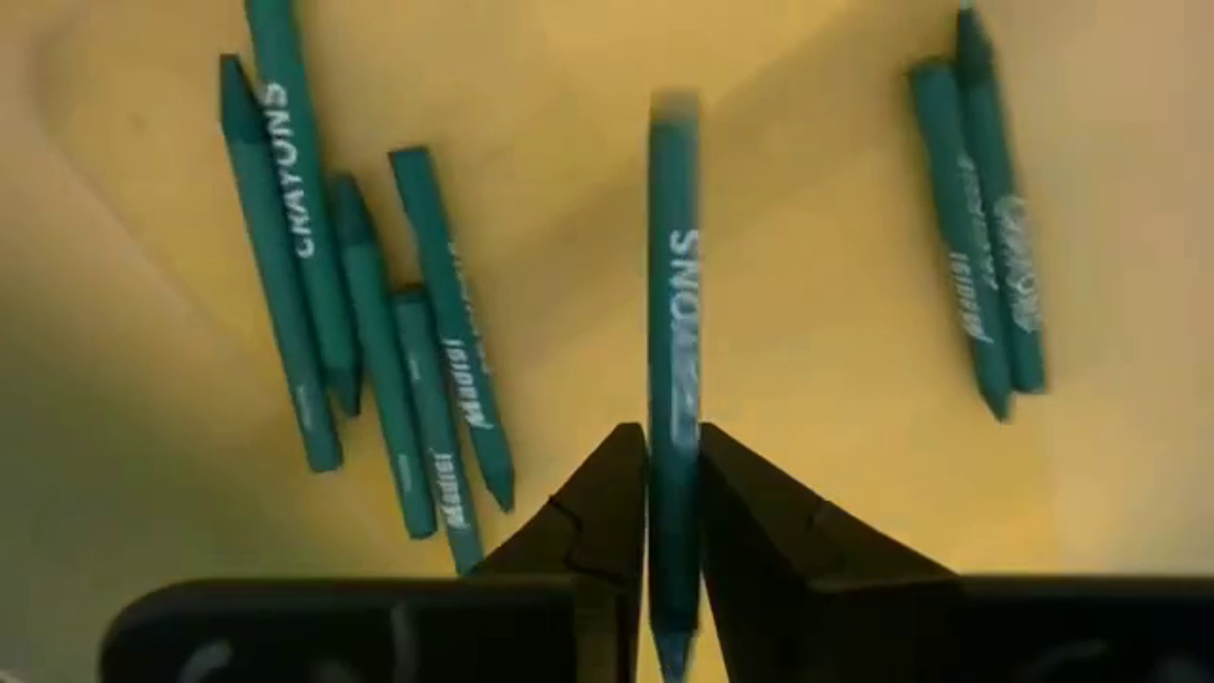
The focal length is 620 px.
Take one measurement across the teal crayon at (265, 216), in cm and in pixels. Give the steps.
Real span ≈ 9.3 cm
Edges: (226, 55), (328, 471)
Apparent span = √((328 - 226)² + (471 - 55)²) = 428 px
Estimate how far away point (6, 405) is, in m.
0.144
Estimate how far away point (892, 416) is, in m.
0.165
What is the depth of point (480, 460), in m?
0.152
